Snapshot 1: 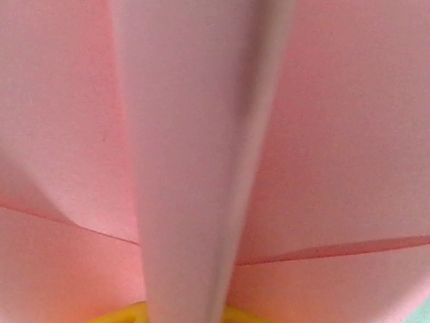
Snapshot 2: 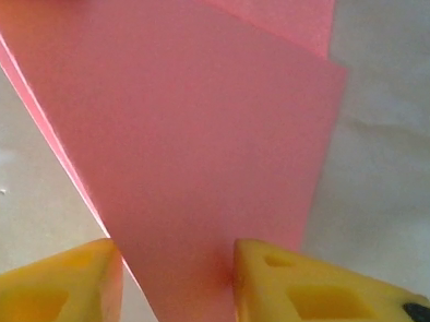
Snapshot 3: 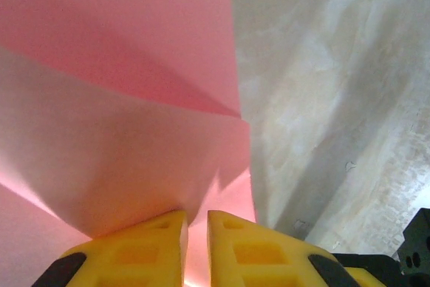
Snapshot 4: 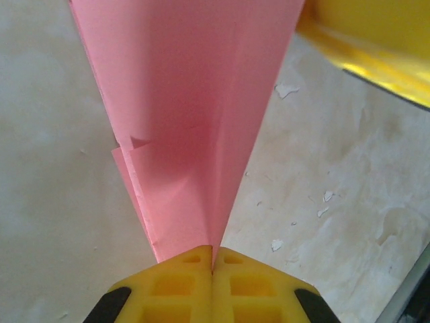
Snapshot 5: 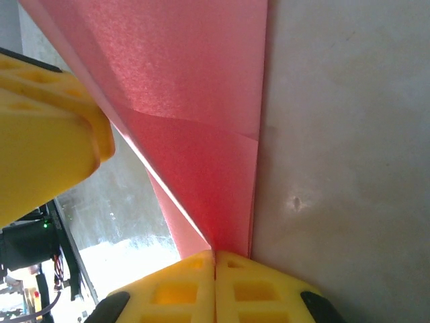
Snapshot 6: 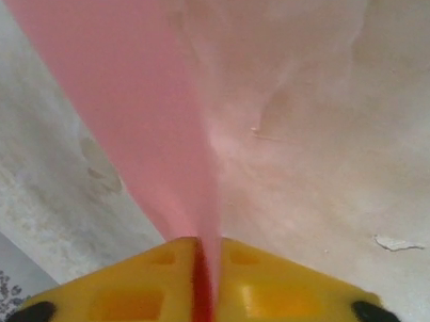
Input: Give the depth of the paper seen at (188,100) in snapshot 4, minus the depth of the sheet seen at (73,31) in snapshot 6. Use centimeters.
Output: -3.1 centimeters
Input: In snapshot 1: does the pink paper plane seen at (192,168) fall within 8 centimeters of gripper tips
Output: Yes
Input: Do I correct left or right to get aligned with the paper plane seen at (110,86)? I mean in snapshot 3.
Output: Left
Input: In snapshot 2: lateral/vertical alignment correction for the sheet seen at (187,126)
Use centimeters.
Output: 0.2 centimeters to the right, then 2.4 centimeters up
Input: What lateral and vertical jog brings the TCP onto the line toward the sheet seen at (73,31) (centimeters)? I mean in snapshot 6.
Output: 4.0 centimeters to the left, then 3.5 centimeters up
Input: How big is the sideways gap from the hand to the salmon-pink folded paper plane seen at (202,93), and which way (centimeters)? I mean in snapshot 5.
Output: 0.4 centimeters to the left
